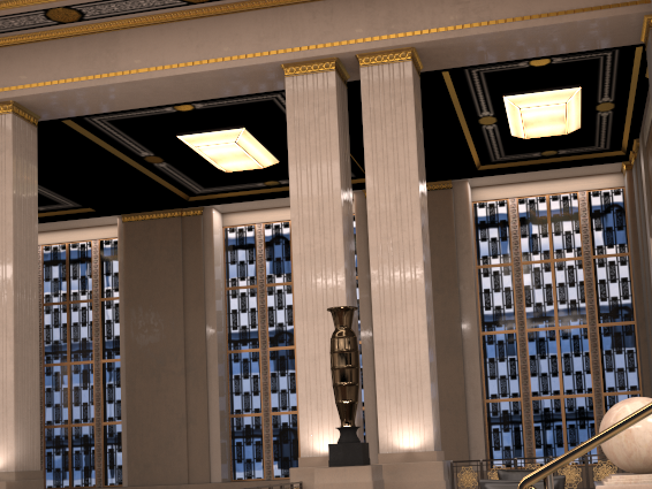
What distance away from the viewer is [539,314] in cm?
1973

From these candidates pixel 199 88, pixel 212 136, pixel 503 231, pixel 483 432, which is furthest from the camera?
pixel 503 231

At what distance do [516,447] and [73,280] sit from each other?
10.2 metres

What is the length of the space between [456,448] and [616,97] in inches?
280

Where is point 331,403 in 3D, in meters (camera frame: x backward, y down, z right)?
(-12.91, 2.04, 0.07)

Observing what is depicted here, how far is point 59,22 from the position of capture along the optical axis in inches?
570

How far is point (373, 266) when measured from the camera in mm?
13123

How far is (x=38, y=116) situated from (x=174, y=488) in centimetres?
809

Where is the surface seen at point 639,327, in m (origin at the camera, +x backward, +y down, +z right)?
(-18.58, 1.53, 5.81)

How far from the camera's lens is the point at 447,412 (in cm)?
1914

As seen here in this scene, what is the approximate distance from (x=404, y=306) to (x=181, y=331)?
8.86 meters

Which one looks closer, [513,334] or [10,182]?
[10,182]

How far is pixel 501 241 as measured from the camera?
66.3ft

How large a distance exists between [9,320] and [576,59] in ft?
28.8

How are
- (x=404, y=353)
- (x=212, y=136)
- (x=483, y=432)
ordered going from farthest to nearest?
(x=483, y=432) → (x=212, y=136) → (x=404, y=353)

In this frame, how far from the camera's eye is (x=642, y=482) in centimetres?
584

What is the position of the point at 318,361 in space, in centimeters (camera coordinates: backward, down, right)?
(-1305, 152, -10)

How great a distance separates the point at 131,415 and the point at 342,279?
9.11 meters

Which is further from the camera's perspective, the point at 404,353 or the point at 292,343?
the point at 292,343

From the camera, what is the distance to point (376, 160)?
13.4 metres

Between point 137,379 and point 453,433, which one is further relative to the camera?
point 137,379

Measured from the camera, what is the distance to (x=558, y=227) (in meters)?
20.0

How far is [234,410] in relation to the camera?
2087 cm
